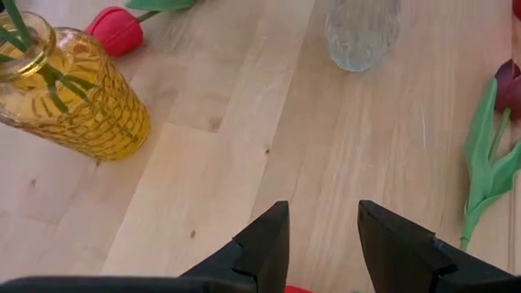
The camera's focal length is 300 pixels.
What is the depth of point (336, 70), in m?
0.266
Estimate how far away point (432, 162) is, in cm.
23.5
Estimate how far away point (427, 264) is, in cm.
6.2
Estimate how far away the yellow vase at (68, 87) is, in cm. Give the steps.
Actual span ~ 7.0 cm
Endpoints: (46, 138), (91, 35)
Span in pixels = sqrt((91 - 46)**2 + (138 - 35)**2) = 112 px
Distance = focal length * actual span / span in pixels = 300 * 7.0 / 112 = 18.8 cm
